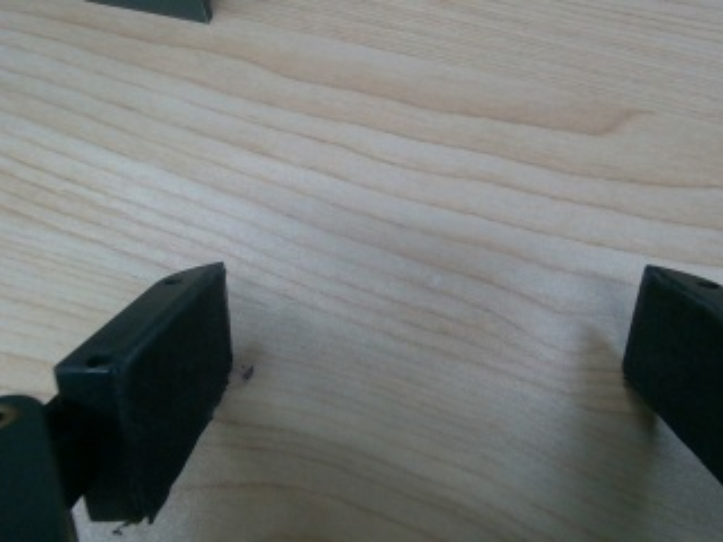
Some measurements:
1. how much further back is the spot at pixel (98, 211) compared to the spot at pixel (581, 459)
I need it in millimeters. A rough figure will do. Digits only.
31
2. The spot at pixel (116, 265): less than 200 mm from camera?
yes
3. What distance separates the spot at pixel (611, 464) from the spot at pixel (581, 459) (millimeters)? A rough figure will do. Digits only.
6
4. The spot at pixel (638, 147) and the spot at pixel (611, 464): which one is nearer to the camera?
spot at pixel (611, 464)
